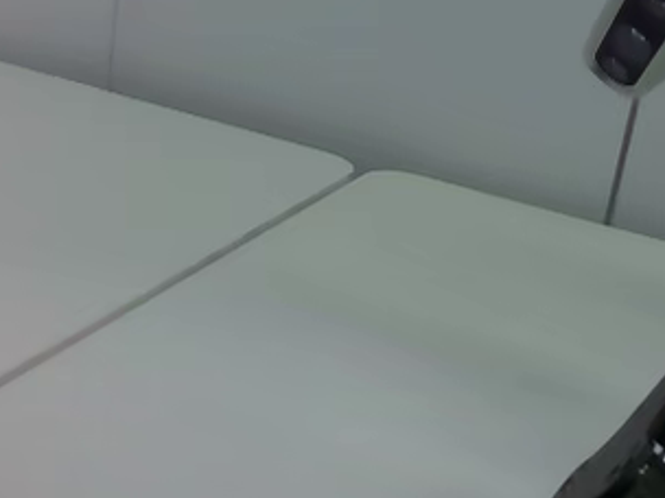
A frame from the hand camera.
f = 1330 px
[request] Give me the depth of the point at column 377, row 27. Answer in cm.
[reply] around 89 cm
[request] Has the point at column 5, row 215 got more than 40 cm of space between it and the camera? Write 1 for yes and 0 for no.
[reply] 1
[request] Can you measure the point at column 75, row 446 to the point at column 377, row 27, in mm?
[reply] around 466 mm
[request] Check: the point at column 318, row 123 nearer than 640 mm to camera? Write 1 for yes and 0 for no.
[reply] 0
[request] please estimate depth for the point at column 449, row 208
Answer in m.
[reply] around 0.84 m
